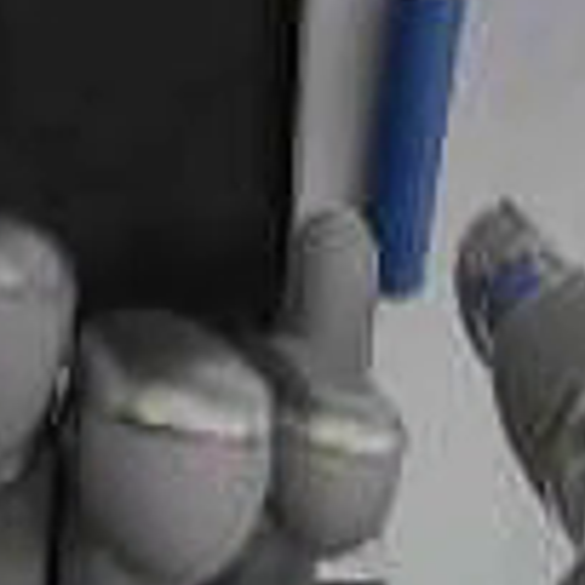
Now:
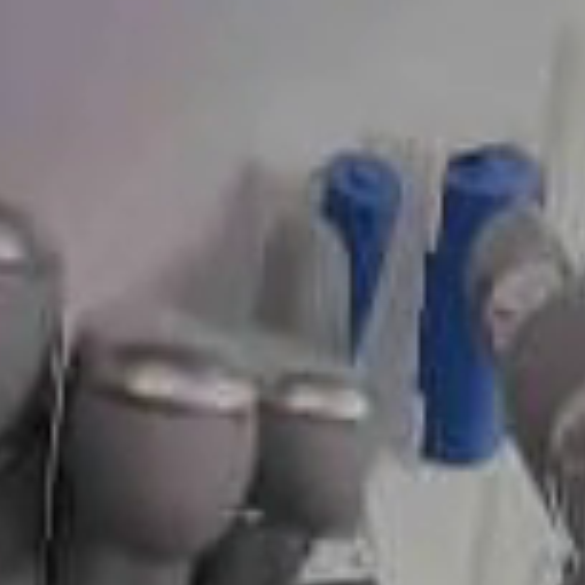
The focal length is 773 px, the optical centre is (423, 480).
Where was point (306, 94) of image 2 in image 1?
out of view
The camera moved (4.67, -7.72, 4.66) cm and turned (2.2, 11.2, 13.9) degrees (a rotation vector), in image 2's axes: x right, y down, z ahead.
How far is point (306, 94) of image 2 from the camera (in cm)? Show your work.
Same point in image 1: out of view, so can't triangulate
Estimated depth: about 14.1 cm
